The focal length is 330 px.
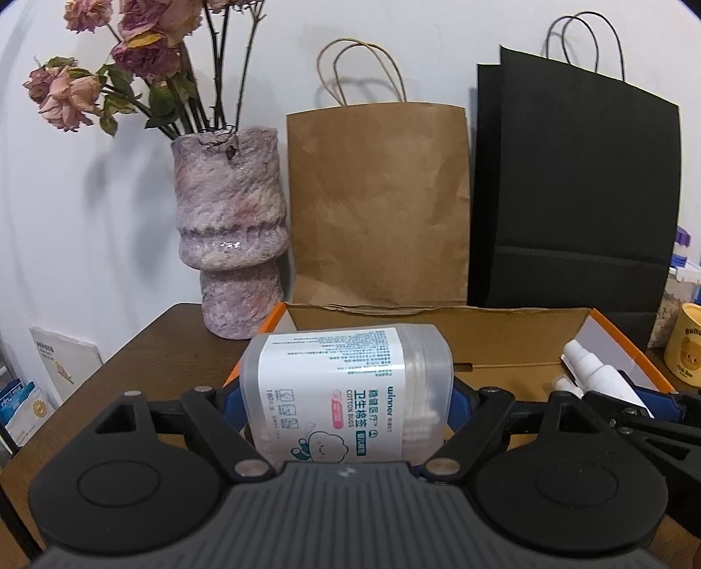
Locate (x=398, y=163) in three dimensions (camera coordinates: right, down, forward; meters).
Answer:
(0.052, -0.135, 0.321)

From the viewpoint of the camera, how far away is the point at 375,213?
0.341 meters

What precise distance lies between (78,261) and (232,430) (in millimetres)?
724

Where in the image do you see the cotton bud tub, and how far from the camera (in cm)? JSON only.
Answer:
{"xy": [346, 390], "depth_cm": 9.8}

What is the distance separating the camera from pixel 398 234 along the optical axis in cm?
34.0

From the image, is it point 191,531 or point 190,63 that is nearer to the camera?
point 191,531

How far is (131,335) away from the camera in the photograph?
0.574 m

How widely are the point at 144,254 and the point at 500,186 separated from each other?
1.791ft

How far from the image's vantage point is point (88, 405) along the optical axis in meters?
0.246

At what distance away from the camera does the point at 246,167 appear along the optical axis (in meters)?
0.301

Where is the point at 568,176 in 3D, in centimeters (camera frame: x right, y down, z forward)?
(21.3, -11.3, 25.1)

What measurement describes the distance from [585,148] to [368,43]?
26.0 cm

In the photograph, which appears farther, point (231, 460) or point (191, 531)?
point (231, 460)

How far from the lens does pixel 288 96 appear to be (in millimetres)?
362

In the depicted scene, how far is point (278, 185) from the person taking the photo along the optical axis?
349mm

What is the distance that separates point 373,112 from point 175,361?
1.160 feet

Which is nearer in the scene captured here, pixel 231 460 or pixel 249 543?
pixel 249 543

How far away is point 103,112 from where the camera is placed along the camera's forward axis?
0.231 metres
